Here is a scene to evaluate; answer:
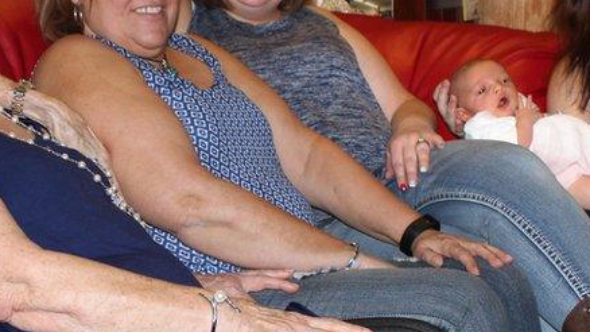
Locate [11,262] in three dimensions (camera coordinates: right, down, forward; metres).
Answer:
(-0.33, 0.11, 1.23)

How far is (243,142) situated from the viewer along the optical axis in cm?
193

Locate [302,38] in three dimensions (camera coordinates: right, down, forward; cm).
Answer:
(1, -28, 238)

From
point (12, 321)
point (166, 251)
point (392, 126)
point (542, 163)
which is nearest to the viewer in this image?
point (12, 321)

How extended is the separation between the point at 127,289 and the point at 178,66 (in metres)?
0.79

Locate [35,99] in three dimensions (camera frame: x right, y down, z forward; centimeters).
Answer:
(-40, -10, 165)

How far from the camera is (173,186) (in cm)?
170

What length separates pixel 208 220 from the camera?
67.5 inches

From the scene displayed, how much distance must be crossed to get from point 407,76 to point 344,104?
45 centimetres

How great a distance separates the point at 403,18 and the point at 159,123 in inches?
92.9

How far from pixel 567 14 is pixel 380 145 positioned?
1.54 feet

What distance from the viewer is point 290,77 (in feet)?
7.54

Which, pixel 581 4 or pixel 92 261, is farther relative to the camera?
pixel 581 4

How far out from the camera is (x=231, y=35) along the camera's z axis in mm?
2381

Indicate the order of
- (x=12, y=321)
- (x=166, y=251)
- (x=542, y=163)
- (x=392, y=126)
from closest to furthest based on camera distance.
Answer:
(x=12, y=321) → (x=166, y=251) → (x=542, y=163) → (x=392, y=126)

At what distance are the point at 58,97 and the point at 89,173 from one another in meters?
0.27

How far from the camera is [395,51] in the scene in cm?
272

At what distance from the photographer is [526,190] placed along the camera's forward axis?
1890 mm

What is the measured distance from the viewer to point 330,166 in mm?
2064

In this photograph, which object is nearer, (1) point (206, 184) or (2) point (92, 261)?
(2) point (92, 261)

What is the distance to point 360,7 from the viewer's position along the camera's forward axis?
3.51 m

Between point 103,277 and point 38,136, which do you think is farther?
point 38,136

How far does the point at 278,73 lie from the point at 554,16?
591mm
